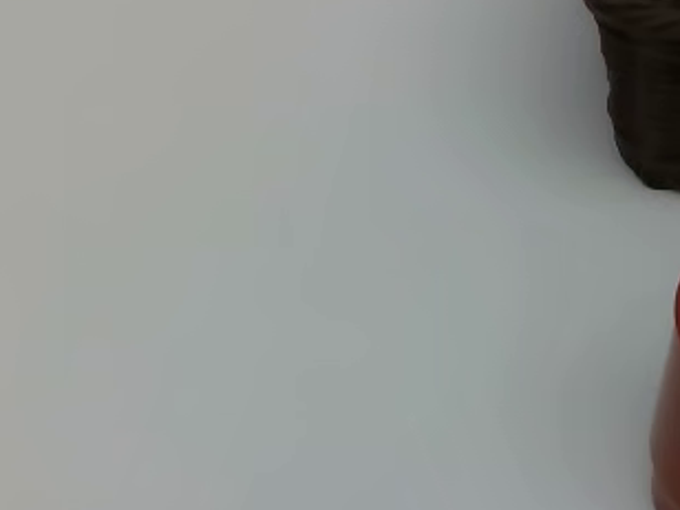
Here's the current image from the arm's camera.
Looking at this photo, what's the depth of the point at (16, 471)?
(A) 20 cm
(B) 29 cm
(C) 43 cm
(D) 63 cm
(C) 43 cm

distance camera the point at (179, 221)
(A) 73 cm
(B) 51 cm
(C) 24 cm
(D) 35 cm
(B) 51 cm

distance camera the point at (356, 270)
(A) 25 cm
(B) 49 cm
(B) 49 cm

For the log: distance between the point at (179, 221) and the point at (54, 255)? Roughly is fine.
5 cm

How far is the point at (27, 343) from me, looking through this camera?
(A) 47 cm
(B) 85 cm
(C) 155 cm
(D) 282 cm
(A) 47 cm

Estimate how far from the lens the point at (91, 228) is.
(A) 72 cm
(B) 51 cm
(B) 51 cm

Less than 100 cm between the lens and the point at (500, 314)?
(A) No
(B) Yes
(B) Yes

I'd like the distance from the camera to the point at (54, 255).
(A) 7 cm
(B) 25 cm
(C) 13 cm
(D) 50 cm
(D) 50 cm

